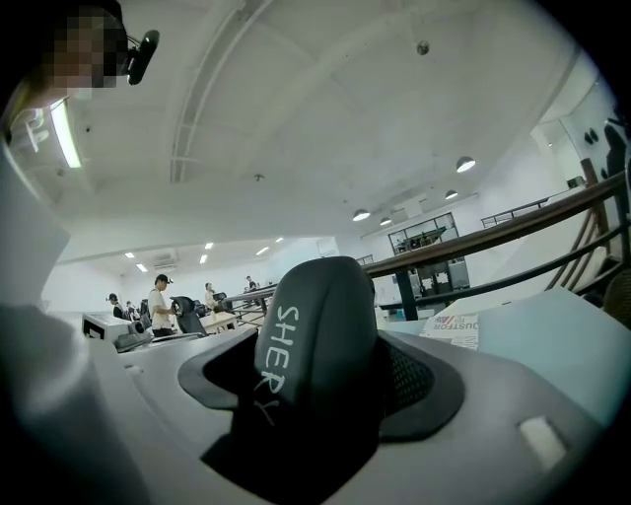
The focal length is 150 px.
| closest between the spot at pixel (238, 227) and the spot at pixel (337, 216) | spot at pixel (238, 227) |
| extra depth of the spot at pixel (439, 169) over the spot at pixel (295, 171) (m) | 0.63 |
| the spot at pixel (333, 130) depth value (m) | 2.43 |
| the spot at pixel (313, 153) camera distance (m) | 2.94 |
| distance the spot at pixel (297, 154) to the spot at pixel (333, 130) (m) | 0.91 |
